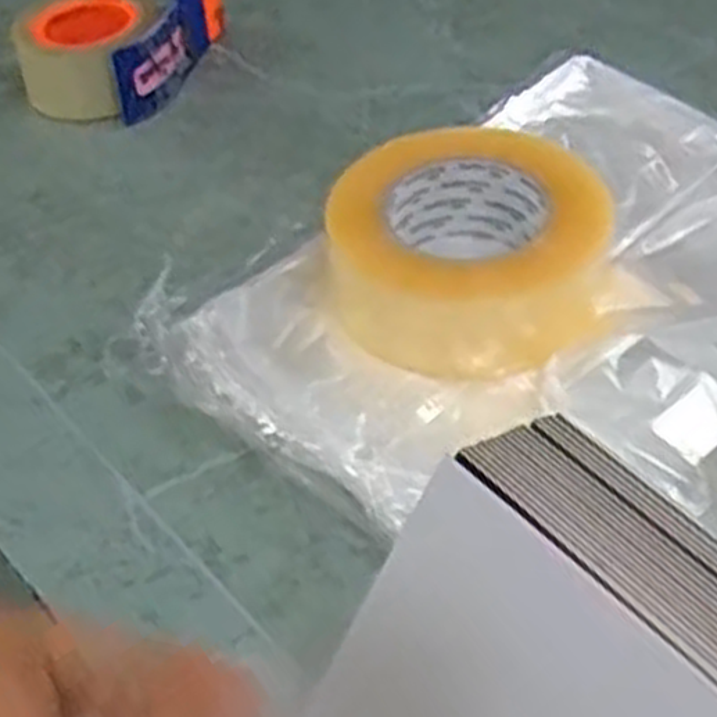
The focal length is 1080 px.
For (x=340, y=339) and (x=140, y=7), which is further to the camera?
(x=140, y=7)

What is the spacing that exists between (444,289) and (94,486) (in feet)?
0.614

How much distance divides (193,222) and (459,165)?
16.0 cm

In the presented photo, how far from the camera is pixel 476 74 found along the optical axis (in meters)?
0.764

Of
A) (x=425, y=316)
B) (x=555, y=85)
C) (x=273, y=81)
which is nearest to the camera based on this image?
(x=425, y=316)

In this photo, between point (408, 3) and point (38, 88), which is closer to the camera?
point (38, 88)

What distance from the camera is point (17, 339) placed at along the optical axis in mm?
572

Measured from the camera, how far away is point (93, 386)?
21.40 inches

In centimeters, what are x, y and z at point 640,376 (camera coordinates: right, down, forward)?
(11.8, 0.7, 47.4)

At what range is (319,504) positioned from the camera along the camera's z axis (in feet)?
1.570

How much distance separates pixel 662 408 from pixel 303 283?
180 millimetres

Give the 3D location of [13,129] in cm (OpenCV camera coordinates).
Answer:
(-23.5, -15.6, 70.8)

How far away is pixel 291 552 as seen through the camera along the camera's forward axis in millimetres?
472

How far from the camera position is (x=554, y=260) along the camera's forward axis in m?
0.498

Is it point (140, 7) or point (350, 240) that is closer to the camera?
point (350, 240)

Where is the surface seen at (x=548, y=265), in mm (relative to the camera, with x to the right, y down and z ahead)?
(85, -42, 499)

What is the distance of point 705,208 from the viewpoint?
57.8 centimetres

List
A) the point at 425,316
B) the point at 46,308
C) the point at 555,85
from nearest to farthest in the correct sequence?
the point at 425,316
the point at 46,308
the point at 555,85

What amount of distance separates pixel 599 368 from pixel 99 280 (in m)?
0.281

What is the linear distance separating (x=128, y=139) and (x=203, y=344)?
263mm

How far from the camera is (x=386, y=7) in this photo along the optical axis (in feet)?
2.692

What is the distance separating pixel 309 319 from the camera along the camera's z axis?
1.740 feet

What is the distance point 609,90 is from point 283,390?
12.09 inches
